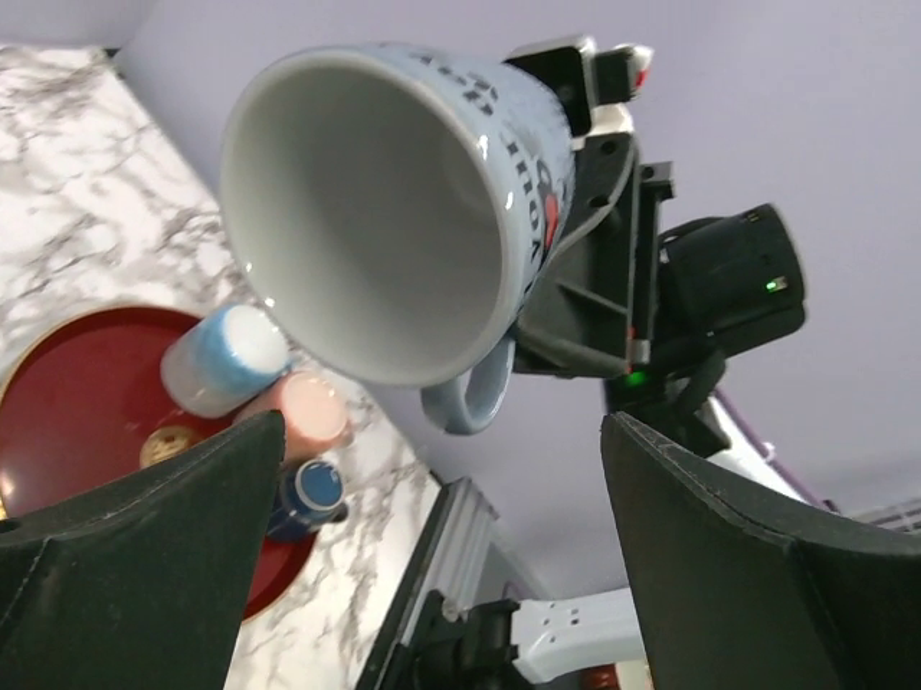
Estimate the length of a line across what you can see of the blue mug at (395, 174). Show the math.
Actual size ≈ 6.8 cm
Edges: (328, 366), (439, 51)
Size in pixels = √((439 - 328)² + (366 - 51)²) = 334 px
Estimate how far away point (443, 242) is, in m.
0.155
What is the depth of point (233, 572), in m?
0.117
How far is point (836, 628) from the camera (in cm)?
5.7
